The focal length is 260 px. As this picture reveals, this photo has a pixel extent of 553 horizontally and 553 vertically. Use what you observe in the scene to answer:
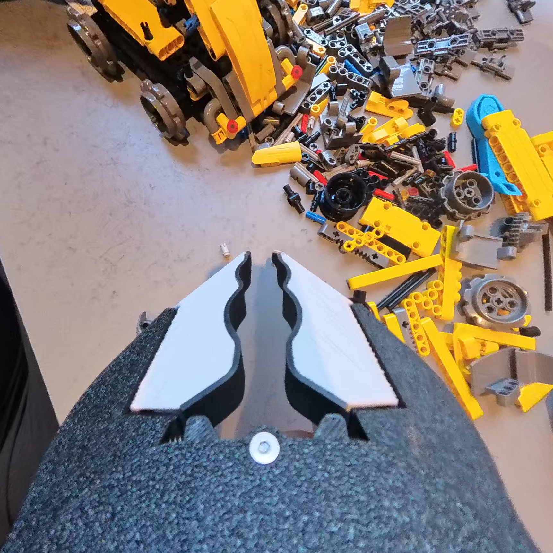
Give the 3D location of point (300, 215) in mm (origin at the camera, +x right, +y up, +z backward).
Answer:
(18, 47, -202)

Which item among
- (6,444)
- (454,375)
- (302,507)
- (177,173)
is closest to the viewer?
(302,507)

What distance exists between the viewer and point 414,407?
0.210 feet

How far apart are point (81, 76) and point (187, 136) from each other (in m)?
0.105

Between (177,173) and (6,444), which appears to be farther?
(6,444)

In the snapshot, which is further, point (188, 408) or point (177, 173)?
point (177, 173)

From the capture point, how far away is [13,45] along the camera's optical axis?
21.4 centimetres

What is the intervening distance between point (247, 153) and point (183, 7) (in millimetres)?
99

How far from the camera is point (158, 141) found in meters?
0.206

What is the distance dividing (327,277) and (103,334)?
164 millimetres

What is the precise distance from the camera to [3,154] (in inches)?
7.70

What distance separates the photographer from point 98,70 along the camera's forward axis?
0.211m

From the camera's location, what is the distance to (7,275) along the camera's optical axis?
179 mm

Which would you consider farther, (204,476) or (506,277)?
(506,277)

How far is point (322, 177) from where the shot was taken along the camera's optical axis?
0.669 ft

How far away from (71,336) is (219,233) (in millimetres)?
126

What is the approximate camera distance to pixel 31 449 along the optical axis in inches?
9.02

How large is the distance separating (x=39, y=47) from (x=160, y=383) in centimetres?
31.6

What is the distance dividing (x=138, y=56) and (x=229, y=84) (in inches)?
3.31

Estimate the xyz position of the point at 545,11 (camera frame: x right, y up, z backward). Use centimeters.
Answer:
(24.6, 24.3, -25.3)

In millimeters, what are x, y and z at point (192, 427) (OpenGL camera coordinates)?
(-19, -34, -57)

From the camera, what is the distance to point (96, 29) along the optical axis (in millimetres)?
183

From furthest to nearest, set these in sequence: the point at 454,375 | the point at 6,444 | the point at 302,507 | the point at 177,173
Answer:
1. the point at 6,444
2. the point at 177,173
3. the point at 454,375
4. the point at 302,507
